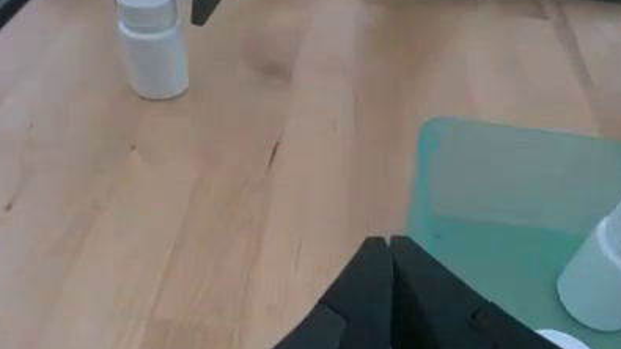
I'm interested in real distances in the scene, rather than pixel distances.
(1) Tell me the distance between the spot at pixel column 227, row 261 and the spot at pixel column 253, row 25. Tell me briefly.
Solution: Around 24.2 cm.
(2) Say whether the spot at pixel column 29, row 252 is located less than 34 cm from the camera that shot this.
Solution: yes
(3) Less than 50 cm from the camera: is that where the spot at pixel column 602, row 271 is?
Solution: yes
